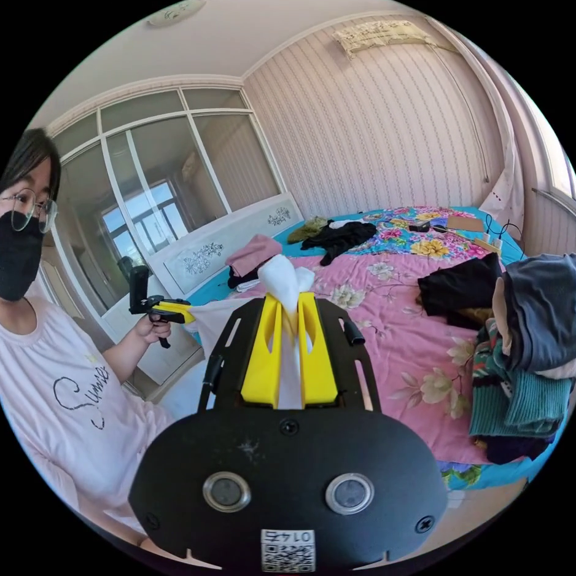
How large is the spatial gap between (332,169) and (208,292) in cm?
160.9

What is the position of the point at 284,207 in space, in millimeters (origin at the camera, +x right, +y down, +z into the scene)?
(-46, -889, 1796)

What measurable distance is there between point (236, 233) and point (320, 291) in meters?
1.07

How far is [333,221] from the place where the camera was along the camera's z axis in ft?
4.52

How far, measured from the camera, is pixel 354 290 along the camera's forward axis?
2.016 feet

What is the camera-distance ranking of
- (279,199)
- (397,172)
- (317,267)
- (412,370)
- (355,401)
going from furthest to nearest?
1. (279,199)
2. (397,172)
3. (317,267)
4. (412,370)
5. (355,401)

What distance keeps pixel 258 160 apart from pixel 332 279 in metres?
1.96

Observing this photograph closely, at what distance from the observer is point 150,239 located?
110.0 centimetres

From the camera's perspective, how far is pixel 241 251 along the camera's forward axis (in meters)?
0.94

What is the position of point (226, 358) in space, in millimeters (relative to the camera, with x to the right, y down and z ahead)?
(-28, 32, 71)

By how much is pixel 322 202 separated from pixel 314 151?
0.56 meters

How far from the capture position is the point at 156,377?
1.12 metres

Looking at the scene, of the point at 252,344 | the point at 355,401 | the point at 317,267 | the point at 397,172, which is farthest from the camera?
the point at 397,172

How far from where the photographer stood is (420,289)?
17.69 inches

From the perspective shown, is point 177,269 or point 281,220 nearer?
point 177,269

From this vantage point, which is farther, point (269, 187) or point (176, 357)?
point (269, 187)

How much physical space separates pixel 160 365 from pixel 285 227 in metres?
1.83

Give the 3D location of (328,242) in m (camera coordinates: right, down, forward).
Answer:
(0.253, -0.289, 1.045)

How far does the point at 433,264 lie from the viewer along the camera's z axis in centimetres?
54.1

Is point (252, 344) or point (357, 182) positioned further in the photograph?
point (357, 182)

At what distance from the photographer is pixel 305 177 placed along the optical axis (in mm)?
1679

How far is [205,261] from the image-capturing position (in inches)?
49.92

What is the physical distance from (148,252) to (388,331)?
61.03 inches
